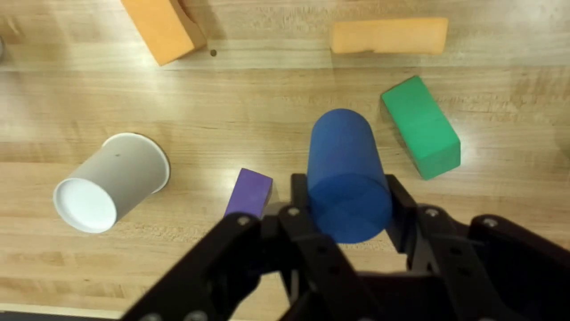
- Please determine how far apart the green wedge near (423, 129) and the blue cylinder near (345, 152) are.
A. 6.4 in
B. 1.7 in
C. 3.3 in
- A
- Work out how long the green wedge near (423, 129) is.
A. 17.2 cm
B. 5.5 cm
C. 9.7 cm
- C
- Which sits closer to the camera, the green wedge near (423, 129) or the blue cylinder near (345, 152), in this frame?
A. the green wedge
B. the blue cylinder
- B
